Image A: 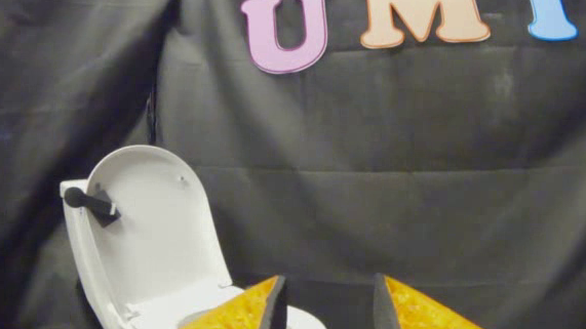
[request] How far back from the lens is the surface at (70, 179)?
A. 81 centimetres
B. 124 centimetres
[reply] A.
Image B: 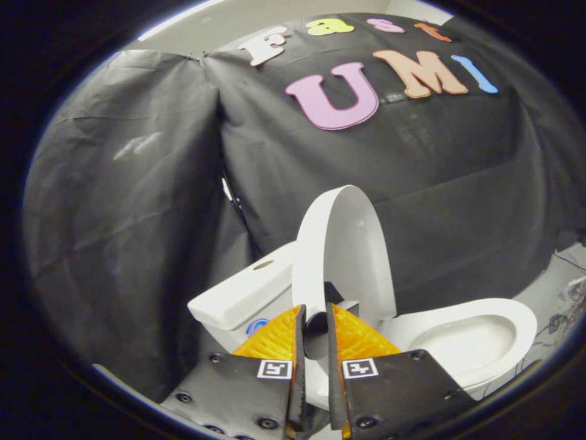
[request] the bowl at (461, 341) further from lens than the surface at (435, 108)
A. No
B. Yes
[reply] A.
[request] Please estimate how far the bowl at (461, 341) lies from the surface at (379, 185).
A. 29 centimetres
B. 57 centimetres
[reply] B.
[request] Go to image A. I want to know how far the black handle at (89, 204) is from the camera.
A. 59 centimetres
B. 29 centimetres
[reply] A.
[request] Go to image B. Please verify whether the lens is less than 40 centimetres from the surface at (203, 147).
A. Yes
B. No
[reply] B.
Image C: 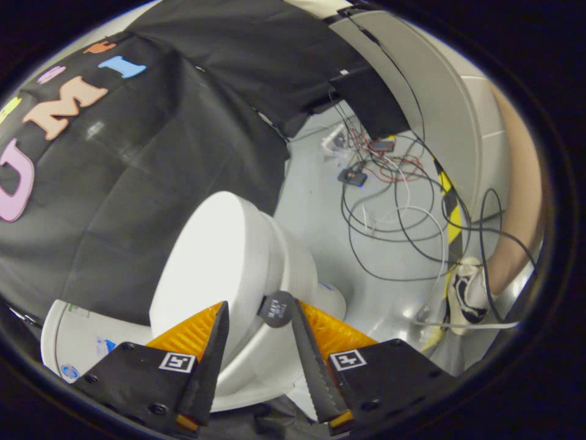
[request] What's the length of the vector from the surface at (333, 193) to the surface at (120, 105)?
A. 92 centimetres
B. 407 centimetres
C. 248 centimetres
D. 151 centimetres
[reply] A.
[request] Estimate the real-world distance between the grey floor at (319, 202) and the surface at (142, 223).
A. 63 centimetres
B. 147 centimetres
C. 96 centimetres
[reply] A.
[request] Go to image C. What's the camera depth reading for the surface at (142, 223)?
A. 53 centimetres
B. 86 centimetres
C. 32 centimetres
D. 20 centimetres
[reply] A.
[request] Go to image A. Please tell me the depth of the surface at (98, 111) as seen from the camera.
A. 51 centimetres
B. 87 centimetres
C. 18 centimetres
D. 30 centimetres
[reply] B.
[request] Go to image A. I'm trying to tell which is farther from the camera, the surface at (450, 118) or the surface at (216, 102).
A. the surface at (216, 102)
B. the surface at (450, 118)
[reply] A.
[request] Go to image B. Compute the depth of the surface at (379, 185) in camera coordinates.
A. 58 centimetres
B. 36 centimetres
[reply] A.
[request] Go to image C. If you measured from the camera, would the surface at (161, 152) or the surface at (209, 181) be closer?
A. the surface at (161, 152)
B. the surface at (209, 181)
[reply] A.
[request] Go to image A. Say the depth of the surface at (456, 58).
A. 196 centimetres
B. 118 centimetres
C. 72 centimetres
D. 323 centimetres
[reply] C.
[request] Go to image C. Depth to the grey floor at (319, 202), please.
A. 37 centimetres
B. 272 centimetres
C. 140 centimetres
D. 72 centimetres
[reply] D.
